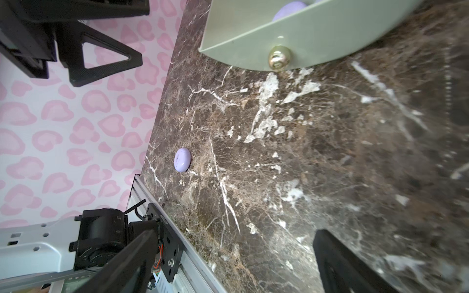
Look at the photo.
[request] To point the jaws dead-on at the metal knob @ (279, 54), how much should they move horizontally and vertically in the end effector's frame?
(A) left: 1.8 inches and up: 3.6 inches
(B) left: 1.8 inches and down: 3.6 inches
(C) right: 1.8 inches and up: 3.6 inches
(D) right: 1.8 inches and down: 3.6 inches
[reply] C
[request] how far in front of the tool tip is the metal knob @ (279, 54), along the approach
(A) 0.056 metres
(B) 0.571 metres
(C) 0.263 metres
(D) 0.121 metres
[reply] D
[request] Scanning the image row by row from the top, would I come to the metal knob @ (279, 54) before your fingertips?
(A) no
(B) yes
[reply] B
